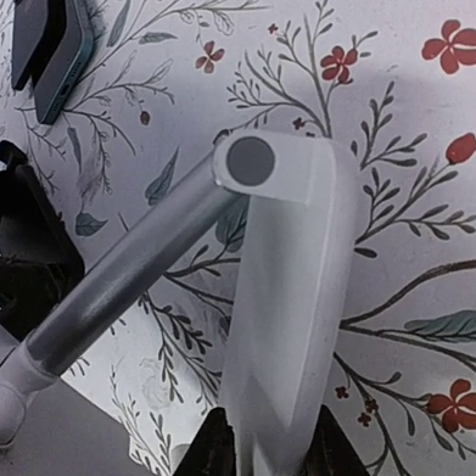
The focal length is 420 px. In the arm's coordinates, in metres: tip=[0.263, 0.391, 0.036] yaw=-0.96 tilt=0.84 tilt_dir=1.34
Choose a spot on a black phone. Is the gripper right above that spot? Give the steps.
Black phone: at (39, 24)
Spot straight below the gripper: (267, 423)
Gap right in the picture ≈ -0.187 m
Gap up in the picture ≈ 0.204 m
Picture right, in the arm's axes = (cos(yaw), sin(yaw)) = (cos(-0.96), sin(-0.96)) = (0.574, -0.819)
Picture up, in the arm's axes = (-sin(yaw), cos(yaw)) = (0.819, 0.574)
Move = gap right · picture right + gap up · picture up = -0.187 · (0.574, -0.819) + 0.204 · (0.819, 0.574) = (0.060, 0.270) m
Target = tip + move = (0.263, 0.391) + (0.060, 0.270) = (0.323, 0.661) m
Distance to move = √(0.060² + 0.270²) = 0.277 m
Lined up (within 0.02 m)? 0.277 ≥ 0.02, so no
